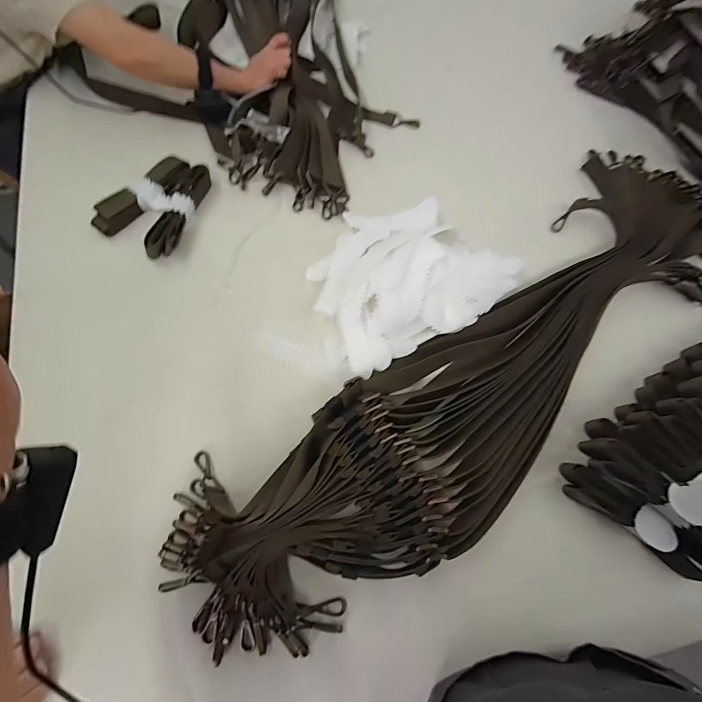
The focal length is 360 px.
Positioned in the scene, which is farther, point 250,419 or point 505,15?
point 505,15

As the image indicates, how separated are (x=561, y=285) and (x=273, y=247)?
1.599 ft

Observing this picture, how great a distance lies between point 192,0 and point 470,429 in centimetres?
117.5

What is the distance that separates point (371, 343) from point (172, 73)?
0.64 metres

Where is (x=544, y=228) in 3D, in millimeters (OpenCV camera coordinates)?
(357, -227, 670)

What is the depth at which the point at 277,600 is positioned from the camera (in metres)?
0.41

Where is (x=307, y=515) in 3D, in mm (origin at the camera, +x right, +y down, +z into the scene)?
(-52, 198, 438)

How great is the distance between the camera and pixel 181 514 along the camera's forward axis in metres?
0.47

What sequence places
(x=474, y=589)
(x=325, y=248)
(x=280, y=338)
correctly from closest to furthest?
(x=474, y=589)
(x=280, y=338)
(x=325, y=248)

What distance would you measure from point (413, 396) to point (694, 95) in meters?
0.84

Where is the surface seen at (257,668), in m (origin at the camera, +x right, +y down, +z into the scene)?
(-0.107, 0.364, 0.416)

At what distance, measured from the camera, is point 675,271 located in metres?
0.62

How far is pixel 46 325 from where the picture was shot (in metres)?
0.55

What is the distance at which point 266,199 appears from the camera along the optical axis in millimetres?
686

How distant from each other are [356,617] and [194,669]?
19.1cm

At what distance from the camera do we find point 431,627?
0.44 m

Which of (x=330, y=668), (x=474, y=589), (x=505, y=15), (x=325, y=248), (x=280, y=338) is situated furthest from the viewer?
(x=505, y=15)

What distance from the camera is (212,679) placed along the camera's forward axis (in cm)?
40.7

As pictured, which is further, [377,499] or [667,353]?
[667,353]

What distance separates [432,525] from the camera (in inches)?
17.77

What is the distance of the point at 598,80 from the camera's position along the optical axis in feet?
2.70

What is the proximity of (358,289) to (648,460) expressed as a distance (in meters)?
0.46

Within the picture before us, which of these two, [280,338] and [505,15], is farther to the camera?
[505,15]
